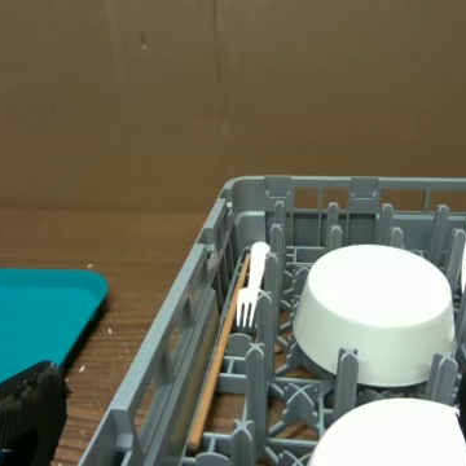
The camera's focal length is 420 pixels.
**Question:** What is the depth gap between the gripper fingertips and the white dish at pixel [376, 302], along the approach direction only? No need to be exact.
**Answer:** 0.16 meters

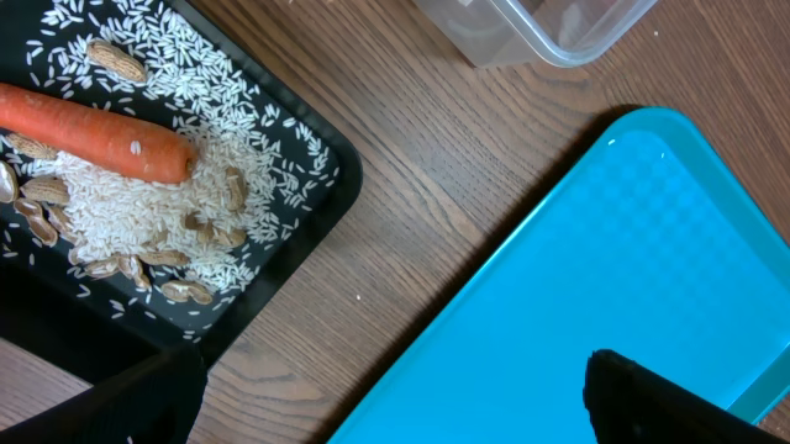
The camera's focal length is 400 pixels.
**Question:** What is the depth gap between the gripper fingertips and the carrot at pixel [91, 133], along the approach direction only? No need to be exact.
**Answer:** 0.12 meters

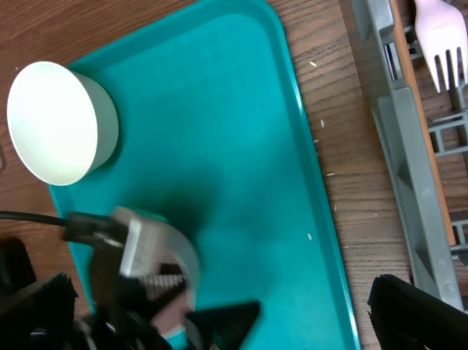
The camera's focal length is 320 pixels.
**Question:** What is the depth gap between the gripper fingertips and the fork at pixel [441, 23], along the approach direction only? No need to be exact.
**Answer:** 0.14 meters

